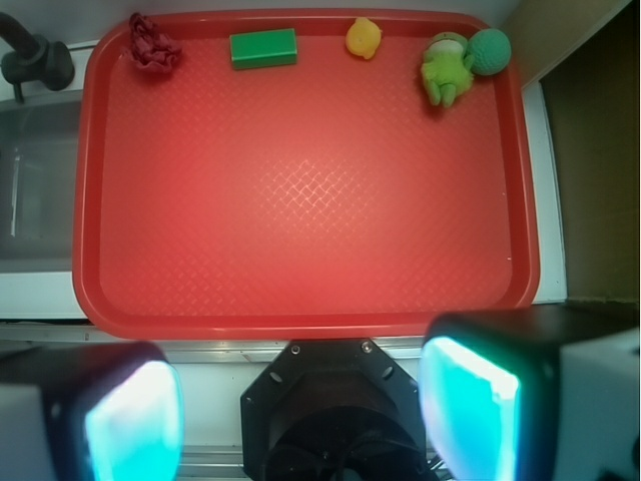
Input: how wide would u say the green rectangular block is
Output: 1.3 in
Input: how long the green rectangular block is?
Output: 2.4 in
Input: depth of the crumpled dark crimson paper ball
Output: 11.3 in
